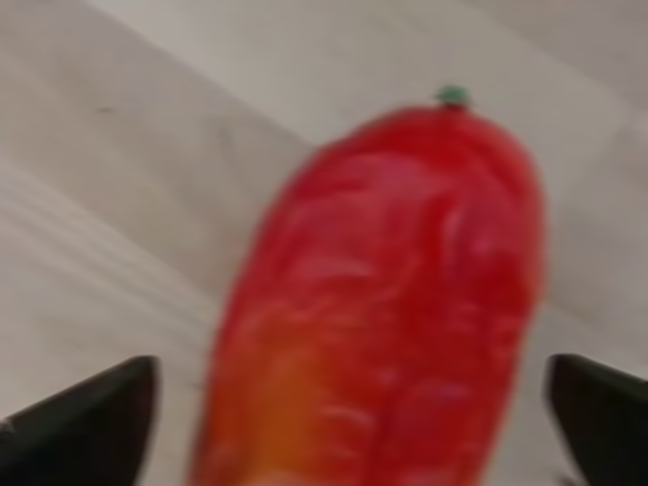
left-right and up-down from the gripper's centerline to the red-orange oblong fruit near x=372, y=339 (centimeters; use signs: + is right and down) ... (0.0, -1.9)
